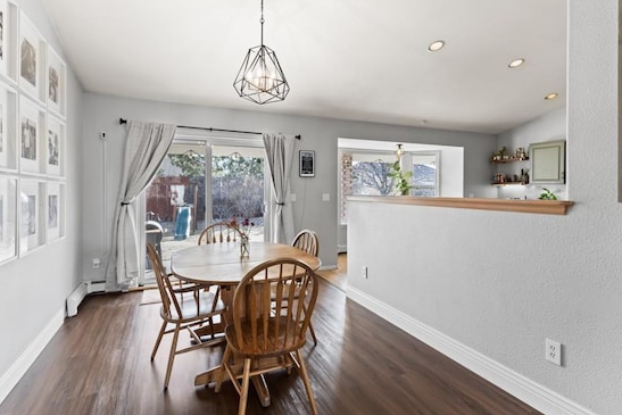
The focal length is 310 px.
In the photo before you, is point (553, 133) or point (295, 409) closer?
point (295, 409)

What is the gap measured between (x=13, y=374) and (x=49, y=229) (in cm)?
105

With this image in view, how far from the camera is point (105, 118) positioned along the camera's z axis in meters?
3.68

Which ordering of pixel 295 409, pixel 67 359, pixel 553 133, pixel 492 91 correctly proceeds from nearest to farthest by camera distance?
pixel 295 409
pixel 67 359
pixel 492 91
pixel 553 133

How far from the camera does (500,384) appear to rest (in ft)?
6.60

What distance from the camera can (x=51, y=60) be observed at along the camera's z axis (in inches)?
96.3

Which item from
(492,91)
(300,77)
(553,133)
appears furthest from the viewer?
(553,133)

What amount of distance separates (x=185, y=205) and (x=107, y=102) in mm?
1547

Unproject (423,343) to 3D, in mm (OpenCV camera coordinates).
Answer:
(900, 1090, 2560)

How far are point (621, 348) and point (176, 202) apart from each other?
4.25 metres

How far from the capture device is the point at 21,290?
2.03m

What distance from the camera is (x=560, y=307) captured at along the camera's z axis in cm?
172

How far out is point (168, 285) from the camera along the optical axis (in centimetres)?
196

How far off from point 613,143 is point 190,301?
8.64ft

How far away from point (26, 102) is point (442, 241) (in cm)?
310

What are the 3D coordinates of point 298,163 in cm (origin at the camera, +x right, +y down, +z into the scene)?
(-20, -69, 472)

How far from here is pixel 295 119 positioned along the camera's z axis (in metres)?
4.68

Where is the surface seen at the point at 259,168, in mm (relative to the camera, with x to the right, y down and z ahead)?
(-774, -590, 4618)

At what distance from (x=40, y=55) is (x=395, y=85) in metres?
3.62

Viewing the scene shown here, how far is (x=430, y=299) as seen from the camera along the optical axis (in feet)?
8.45

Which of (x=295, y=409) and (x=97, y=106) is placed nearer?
(x=295, y=409)

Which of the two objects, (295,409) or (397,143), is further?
(397,143)

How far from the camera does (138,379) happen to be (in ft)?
6.66
